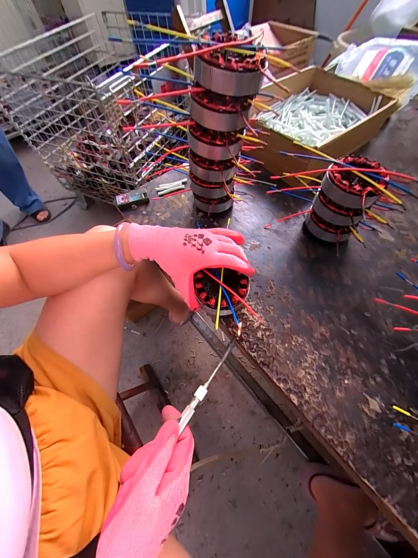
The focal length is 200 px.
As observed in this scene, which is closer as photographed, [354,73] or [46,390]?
[46,390]

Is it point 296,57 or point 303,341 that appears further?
point 296,57

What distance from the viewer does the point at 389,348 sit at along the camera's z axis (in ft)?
0.981

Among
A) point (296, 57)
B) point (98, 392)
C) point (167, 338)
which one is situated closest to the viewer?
point (98, 392)

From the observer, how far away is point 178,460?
0.678 feet

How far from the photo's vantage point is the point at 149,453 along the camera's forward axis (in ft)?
0.658

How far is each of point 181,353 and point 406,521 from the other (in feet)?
2.304

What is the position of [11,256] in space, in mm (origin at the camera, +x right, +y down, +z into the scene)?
(-260, -30, 268)

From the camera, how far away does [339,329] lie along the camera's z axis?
31.3 cm

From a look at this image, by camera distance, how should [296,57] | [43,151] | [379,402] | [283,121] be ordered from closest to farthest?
[379,402] < [283,121] < [43,151] < [296,57]

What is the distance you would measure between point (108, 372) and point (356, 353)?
41.8cm

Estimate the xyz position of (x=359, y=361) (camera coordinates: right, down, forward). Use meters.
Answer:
(0.215, 0.118, 0.291)

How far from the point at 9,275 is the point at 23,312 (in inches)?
37.11

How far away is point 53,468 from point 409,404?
45.3cm

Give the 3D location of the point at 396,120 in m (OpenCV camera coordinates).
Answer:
(0.550, -0.464, 0.596)

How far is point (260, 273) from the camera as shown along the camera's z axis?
0.359 meters

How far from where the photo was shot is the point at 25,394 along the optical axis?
285 millimetres

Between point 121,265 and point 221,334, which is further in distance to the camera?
point 221,334

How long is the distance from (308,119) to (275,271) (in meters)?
0.417

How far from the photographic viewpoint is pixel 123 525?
0.540 feet

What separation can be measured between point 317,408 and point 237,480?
1.980 ft

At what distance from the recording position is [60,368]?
0.324 meters

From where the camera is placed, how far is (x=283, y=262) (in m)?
0.369
